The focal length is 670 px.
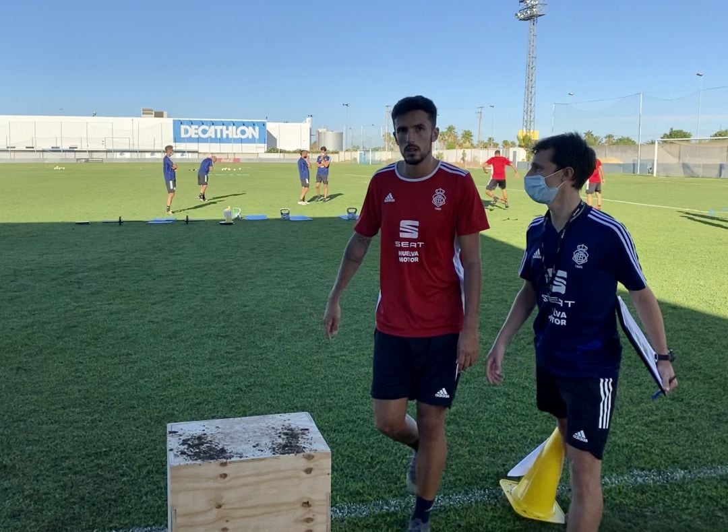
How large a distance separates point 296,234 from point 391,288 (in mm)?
12174

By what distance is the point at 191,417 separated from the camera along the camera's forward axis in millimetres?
4816

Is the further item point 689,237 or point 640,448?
point 689,237

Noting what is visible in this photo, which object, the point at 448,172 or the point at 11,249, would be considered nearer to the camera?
the point at 448,172

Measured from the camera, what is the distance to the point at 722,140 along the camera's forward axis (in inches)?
1608

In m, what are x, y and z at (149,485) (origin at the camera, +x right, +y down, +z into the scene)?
(-1.24, 1.26, 3.85)

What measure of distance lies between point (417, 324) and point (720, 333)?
5.06 metres

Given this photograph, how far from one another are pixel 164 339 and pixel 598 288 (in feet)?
16.3

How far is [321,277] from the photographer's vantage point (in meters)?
10.3

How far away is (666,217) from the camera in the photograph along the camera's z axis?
18.3 m

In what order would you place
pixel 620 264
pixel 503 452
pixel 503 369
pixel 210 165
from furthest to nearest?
pixel 210 165 > pixel 503 369 > pixel 503 452 > pixel 620 264

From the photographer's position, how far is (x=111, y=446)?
4.31 metres

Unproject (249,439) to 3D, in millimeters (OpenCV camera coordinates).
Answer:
(-506, 765, 2943)

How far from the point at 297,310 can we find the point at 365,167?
2371 inches

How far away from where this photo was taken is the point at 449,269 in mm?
3283

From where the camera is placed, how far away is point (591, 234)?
2.84m

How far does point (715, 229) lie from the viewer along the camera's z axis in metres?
15.8

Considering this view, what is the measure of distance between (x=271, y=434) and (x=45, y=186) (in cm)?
3065

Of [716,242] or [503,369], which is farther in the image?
[716,242]

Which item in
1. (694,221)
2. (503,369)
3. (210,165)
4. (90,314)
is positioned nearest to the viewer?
(503,369)

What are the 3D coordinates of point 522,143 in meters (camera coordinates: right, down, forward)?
(16.16, -12.58, 68.31)

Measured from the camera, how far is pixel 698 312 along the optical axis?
784 cm

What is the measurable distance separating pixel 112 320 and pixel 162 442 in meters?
3.43
